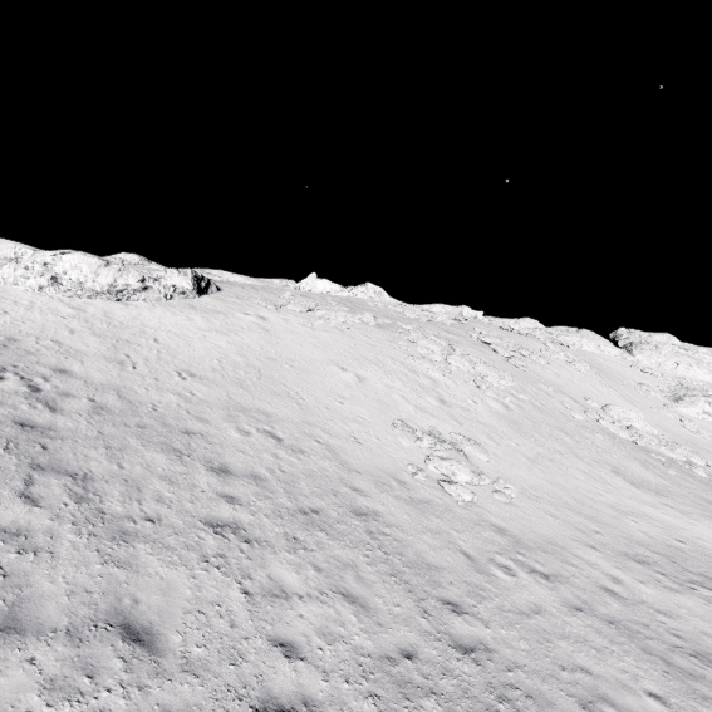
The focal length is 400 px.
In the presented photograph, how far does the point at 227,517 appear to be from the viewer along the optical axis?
9.47 metres

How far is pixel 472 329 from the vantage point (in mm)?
40325

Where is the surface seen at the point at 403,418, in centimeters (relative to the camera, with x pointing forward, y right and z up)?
(1890, 221, -296)

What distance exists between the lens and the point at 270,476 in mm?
11715

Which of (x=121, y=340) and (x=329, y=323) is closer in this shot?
(x=121, y=340)

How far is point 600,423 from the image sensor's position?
2716cm

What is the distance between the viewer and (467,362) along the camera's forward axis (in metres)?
27.6

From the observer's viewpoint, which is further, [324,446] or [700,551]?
[700,551]

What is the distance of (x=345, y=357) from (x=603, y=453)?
15.2 meters

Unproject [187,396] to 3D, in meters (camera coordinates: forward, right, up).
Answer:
(14.88, -6.35, -1.53)

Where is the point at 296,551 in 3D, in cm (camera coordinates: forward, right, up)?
(917, -137, -452)

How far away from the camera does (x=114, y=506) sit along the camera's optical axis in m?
8.49

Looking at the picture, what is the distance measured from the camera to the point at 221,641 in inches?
254

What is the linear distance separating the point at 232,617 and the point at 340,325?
2298cm

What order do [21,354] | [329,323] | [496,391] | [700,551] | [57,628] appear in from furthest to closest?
1. [329,323]
2. [496,391]
3. [700,551]
4. [21,354]
5. [57,628]

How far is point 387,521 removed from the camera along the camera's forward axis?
11.5 meters

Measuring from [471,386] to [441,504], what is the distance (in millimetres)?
13025

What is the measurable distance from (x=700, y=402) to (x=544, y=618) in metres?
46.4

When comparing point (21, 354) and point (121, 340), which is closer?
point (21, 354)

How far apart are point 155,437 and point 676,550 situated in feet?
61.6

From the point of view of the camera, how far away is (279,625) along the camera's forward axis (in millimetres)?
7136

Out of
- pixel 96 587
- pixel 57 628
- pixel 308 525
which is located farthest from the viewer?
pixel 308 525

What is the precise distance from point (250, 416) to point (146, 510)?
20.8 feet
